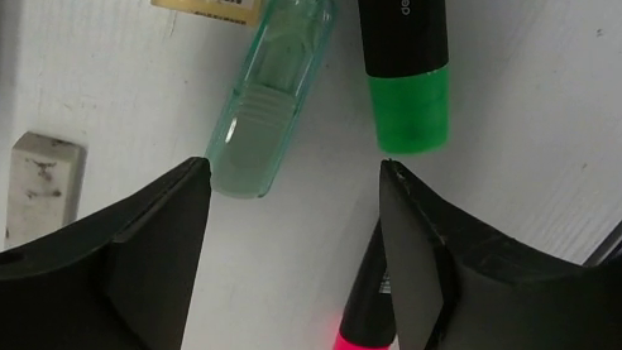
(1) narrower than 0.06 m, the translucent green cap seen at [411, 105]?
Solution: Yep.
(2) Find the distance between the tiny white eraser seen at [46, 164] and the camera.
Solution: 0.176 m.
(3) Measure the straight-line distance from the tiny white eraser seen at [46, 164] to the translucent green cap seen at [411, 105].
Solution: 0.130 m.
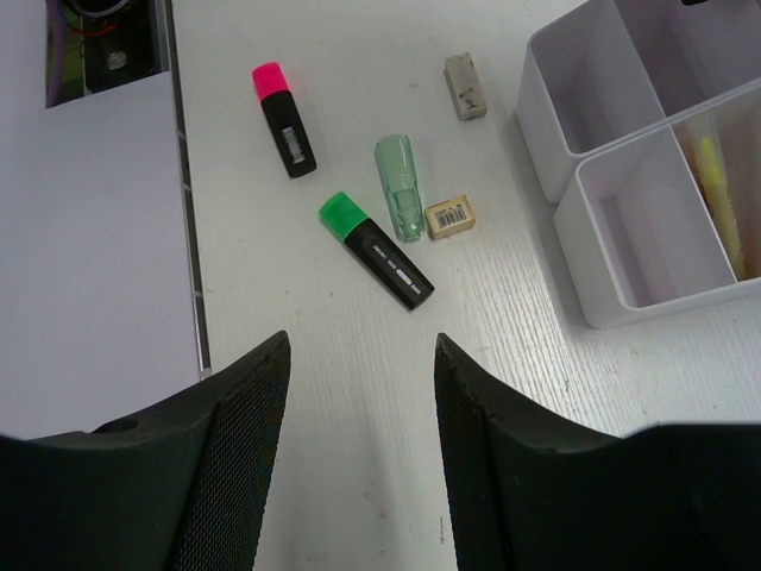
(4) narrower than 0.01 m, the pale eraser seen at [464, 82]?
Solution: Nope.
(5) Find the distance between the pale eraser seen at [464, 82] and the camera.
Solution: 0.365 m.
